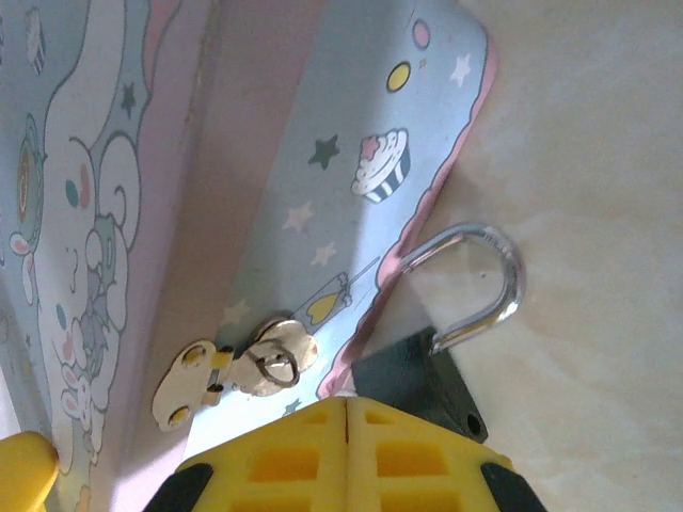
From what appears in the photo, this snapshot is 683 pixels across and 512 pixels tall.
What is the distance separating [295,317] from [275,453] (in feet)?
0.111

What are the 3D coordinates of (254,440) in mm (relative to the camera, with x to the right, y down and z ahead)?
(-15, 31, 72)

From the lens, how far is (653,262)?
0.083 metres

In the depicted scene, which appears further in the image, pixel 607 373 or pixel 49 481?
pixel 49 481

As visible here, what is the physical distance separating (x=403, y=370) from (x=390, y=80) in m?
0.072

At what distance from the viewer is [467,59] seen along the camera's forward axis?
91mm

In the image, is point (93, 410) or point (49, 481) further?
point (49, 481)

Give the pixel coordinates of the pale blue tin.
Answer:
(321, 204)

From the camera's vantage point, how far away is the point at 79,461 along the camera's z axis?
0.099m

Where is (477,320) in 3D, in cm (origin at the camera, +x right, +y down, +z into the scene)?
(3.5, 1.6, 10.9)

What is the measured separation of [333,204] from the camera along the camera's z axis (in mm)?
86

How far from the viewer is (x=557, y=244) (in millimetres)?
95

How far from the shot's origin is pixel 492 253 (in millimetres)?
105

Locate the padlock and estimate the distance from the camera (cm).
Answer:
(427,382), 10.6 cm

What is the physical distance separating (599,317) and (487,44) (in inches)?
2.59

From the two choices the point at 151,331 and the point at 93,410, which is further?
the point at 93,410

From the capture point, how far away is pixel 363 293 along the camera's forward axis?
116mm

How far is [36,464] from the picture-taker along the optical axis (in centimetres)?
11.4

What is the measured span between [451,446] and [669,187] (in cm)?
6.5
